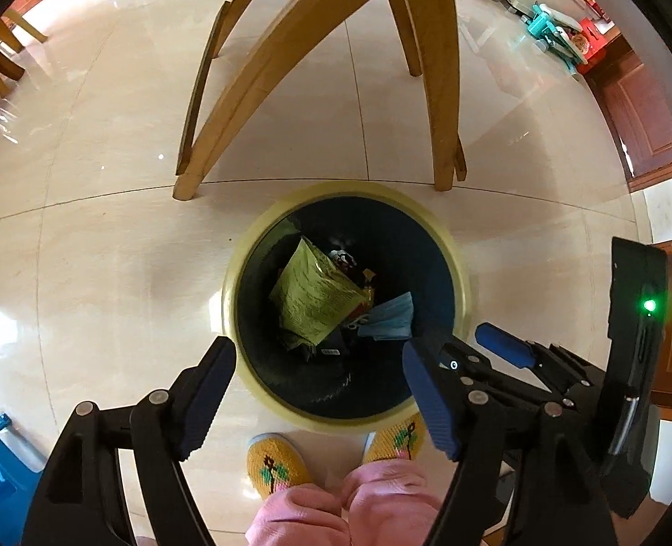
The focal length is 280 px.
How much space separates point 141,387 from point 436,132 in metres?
0.665

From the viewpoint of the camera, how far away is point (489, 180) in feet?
1.927

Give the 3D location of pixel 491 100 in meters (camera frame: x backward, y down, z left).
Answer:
(-0.622, -0.500, -0.466)

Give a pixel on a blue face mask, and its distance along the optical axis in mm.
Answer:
[389,319], 386 mm

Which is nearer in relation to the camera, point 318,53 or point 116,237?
point 116,237

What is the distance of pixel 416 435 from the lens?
1.490 feet

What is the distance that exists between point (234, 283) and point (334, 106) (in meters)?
0.478

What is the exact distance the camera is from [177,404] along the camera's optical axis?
0.073m

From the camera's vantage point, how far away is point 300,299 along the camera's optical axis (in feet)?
1.308

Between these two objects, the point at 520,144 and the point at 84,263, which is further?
the point at 520,144

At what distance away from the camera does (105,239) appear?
17.14 inches

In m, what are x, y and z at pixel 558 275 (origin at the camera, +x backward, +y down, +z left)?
(-0.619, 0.013, -0.638)

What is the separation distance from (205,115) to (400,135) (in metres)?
0.430

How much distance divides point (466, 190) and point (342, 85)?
0.372m

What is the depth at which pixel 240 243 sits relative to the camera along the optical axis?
250mm

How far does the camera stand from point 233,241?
0.483 m

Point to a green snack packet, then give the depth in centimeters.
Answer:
(314,296), 38.4 centimeters

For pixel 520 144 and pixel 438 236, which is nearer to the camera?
pixel 438 236

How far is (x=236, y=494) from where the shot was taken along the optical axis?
44.0 centimetres
